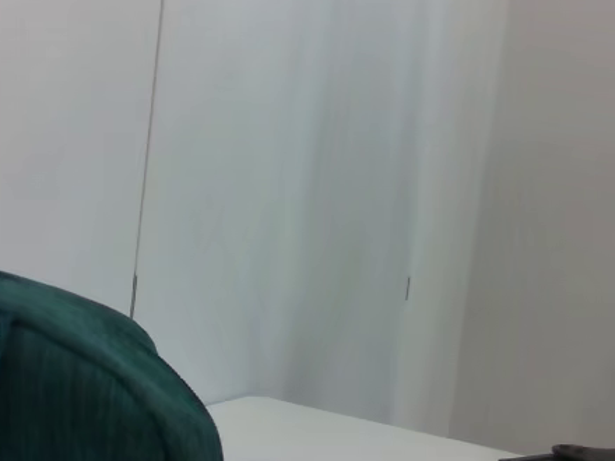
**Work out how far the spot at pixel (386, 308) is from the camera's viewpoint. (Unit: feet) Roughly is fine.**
4 feet

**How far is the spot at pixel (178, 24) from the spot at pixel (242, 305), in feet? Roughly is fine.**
1 foot

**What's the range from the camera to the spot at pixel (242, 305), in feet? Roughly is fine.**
3 feet

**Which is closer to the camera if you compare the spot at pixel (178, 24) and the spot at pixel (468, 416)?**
the spot at pixel (178, 24)

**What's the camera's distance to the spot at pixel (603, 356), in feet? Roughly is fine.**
5 feet

